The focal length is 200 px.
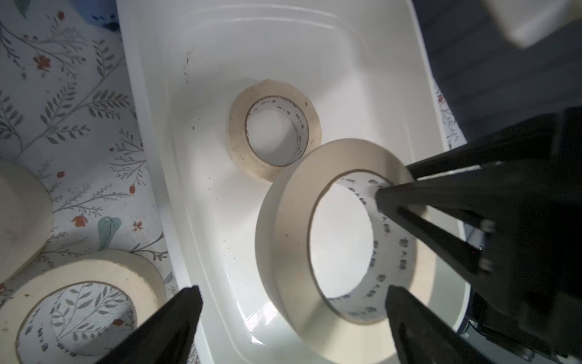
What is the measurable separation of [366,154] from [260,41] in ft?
0.776

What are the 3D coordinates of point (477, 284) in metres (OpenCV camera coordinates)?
(0.097, 0.050, 0.106)

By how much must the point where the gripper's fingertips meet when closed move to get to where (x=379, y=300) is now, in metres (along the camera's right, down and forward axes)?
(0.058, 0.021, 0.036)

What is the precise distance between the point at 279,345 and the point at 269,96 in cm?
29.3

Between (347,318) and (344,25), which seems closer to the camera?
(347,318)

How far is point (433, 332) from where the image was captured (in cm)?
6.6

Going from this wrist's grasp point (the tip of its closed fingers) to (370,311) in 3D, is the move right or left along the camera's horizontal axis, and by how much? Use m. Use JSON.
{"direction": "right", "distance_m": 0.049}

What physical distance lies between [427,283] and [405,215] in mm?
44

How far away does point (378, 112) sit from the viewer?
0.341 meters

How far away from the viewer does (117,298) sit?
21.1 centimetres

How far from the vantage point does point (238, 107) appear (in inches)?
9.01

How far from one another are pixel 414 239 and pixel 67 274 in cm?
27.9

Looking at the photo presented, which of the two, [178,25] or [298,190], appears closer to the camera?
[298,190]

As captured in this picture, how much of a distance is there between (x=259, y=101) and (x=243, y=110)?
0.91 inches

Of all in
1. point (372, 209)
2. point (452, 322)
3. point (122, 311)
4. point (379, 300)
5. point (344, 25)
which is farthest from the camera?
point (344, 25)

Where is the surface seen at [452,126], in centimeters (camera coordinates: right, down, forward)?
(32.6, -10.2, 41.0)

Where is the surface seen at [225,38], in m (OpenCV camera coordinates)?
(-0.083, -0.171, 0.260)

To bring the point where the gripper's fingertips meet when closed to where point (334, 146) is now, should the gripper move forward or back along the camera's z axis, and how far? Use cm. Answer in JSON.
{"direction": "forward", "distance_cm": 2.7}

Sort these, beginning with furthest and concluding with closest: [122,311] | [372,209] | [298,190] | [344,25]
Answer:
1. [344,25]
2. [122,311]
3. [372,209]
4. [298,190]

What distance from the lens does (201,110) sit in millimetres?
247

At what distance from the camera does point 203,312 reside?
0.186 m

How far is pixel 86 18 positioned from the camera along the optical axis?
21.1 cm

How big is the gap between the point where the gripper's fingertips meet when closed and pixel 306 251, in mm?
22

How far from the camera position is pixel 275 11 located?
0.279m

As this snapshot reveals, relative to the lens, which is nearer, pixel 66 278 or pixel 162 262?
pixel 66 278

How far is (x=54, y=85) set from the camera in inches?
8.04

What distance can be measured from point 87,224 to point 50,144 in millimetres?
81
